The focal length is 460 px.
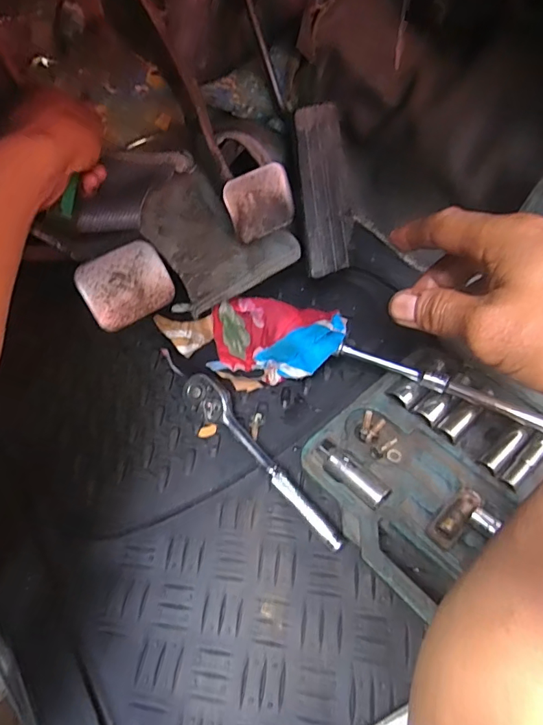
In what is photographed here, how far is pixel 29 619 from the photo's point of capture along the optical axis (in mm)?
311

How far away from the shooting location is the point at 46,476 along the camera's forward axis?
0.375 m

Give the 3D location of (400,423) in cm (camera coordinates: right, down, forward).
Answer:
(10.7, 5.1, 38.0)

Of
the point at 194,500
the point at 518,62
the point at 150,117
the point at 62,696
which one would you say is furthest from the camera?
the point at 150,117

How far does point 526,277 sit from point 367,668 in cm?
26.7

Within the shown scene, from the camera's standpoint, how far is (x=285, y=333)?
1.334 feet

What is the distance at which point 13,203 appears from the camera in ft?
0.816

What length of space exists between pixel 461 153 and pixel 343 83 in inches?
6.07

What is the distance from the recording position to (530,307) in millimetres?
184

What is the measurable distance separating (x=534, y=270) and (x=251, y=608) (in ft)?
0.912

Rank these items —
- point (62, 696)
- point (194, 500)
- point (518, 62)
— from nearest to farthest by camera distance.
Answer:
point (62, 696), point (194, 500), point (518, 62)

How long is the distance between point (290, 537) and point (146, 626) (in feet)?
0.384

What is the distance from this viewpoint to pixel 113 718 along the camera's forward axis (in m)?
0.279

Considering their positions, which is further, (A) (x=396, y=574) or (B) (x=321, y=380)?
(B) (x=321, y=380)

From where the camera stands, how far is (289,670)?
300 mm

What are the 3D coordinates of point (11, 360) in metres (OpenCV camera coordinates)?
(-0.231, -0.002, 0.406)

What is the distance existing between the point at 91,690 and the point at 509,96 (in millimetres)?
589

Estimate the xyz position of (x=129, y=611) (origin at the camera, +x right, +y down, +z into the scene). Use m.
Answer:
(-0.100, 0.176, 0.323)

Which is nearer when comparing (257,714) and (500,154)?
(257,714)

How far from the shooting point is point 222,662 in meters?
0.303

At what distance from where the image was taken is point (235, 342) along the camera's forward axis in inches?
16.71

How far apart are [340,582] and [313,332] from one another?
0.201 metres

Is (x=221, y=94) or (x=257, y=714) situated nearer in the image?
(x=257, y=714)
